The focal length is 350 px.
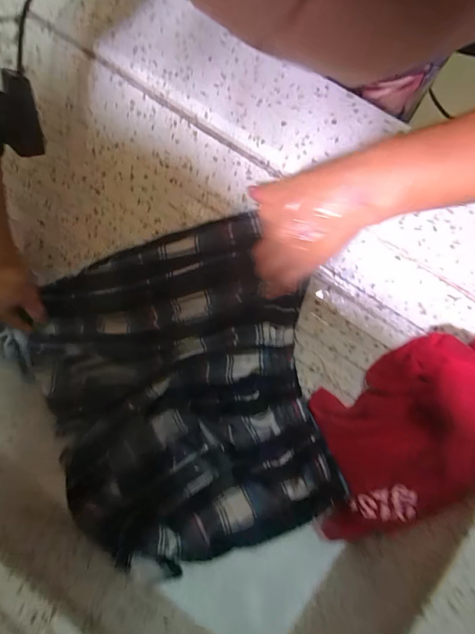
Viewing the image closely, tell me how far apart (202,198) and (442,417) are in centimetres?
33.1

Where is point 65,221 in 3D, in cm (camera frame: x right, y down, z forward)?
(-22.7, -12.5, 45.9)

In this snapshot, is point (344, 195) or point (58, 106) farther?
point (58, 106)

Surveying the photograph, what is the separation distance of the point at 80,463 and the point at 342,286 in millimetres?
393

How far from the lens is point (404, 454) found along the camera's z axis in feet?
1.121

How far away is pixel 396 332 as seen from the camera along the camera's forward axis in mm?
374

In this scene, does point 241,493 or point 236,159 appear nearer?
point 236,159

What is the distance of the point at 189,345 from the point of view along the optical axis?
435mm

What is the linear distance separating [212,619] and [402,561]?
230 mm

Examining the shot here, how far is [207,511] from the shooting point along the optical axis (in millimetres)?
433

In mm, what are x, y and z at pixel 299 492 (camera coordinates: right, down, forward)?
(74, 210, 409)

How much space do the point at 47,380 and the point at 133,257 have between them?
213mm

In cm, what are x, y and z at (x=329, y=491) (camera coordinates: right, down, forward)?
(10.7, 20.5, 40.0)

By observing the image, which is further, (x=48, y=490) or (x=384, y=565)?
(x=48, y=490)

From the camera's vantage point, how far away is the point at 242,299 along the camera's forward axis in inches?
15.90

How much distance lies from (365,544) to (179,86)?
0.539 meters

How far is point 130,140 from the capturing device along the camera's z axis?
410 mm

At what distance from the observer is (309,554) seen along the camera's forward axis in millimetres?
422

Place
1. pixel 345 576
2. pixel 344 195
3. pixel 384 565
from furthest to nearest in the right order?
1. pixel 345 576
2. pixel 384 565
3. pixel 344 195

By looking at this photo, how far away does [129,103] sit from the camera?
0.399 metres

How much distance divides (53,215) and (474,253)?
0.488m

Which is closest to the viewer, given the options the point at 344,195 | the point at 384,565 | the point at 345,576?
the point at 344,195

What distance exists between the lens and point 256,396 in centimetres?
42.3
